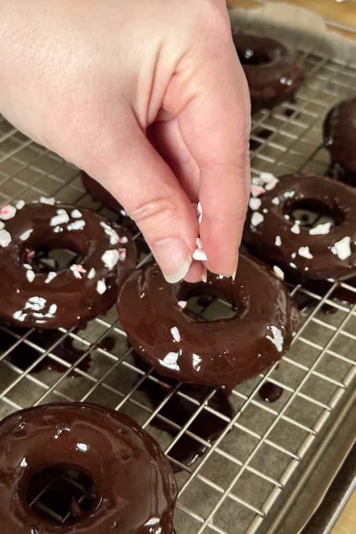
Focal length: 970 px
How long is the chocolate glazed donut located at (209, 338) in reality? 78 millimeters
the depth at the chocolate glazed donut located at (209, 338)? 429 millimeters
